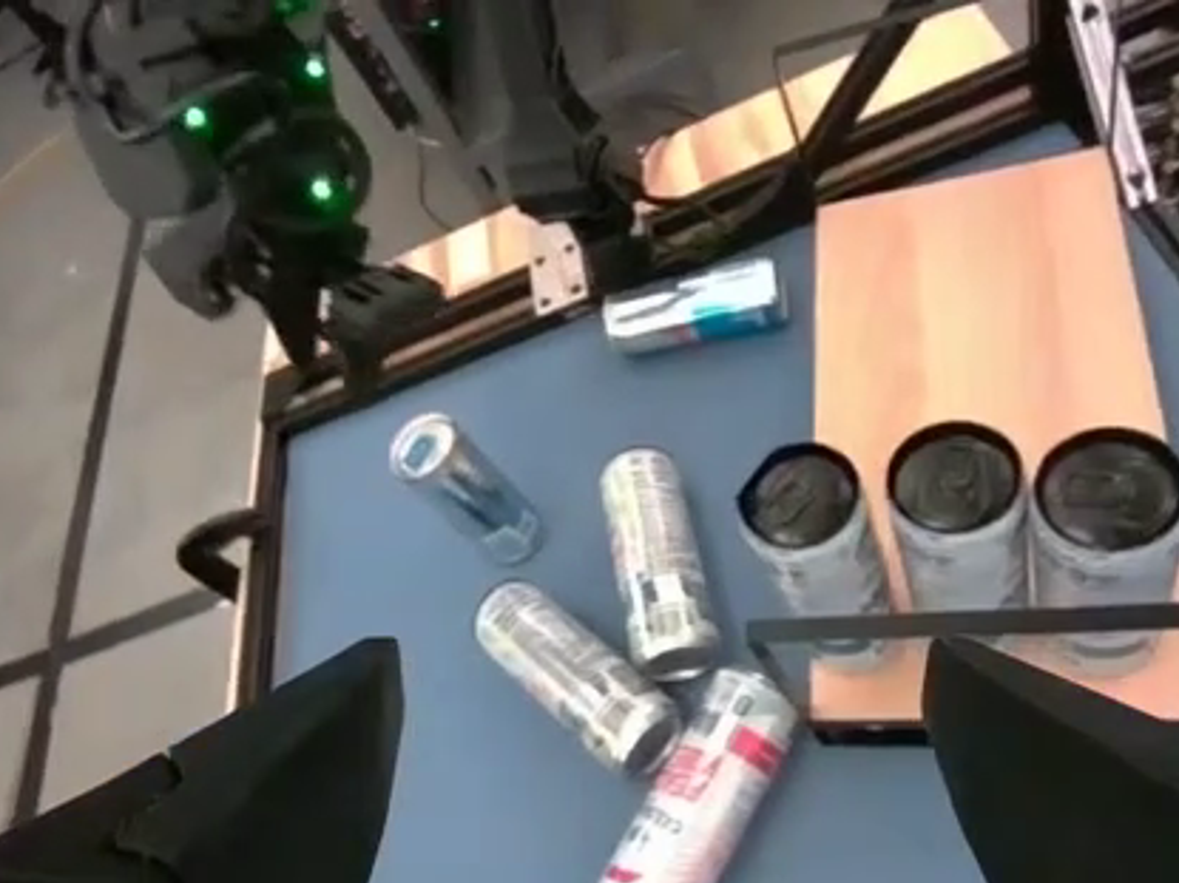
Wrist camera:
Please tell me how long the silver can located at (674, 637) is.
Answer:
16.0 cm
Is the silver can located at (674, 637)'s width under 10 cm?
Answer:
yes
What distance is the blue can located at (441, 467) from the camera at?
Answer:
60.3 cm
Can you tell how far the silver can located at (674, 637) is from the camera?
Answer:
56.6 cm
